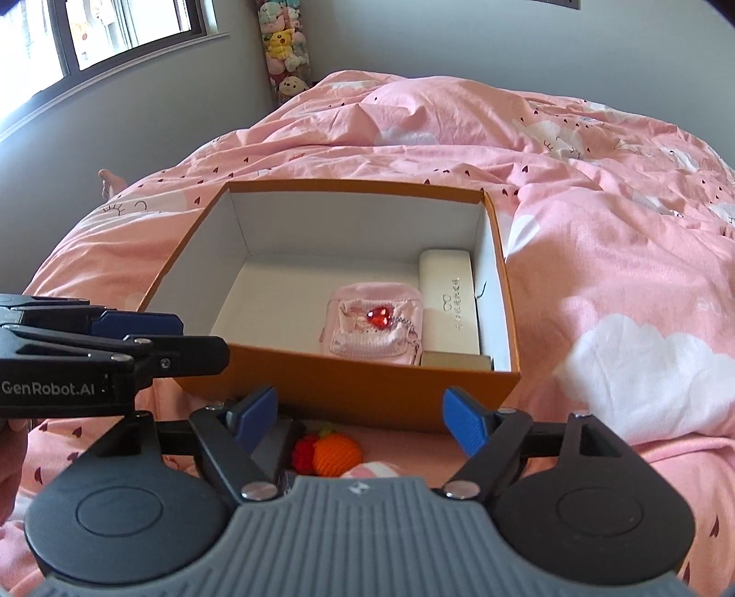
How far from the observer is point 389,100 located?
65.0 centimetres

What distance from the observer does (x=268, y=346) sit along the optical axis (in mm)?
353

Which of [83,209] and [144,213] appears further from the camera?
[83,209]

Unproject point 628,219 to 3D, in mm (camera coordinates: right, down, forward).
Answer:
(313, -106, 304)

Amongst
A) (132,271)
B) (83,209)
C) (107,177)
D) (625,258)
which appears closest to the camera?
(625,258)

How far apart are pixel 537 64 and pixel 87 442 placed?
7.130 ft

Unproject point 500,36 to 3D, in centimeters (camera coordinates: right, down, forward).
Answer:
(73.9, -145.9, 129.9)

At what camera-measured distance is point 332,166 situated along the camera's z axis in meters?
0.533

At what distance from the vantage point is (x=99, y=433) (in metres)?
0.228

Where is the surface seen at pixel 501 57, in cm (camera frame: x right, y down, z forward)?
(75.8, -137.2, 138.5)

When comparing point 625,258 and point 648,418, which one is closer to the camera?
point 648,418

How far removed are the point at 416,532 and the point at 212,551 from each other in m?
0.031

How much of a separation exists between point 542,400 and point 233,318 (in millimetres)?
326

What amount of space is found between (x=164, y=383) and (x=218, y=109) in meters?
1.787

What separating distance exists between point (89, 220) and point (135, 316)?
1.504ft

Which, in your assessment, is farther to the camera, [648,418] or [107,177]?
[107,177]

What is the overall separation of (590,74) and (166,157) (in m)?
2.241

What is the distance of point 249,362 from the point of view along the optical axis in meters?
0.231

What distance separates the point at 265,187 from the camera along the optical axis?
1.184ft

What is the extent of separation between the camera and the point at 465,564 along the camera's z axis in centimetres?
3.7

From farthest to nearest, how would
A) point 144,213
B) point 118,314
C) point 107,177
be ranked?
1. point 107,177
2. point 144,213
3. point 118,314

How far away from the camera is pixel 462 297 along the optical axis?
34.4 centimetres

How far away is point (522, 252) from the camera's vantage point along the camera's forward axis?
347 millimetres
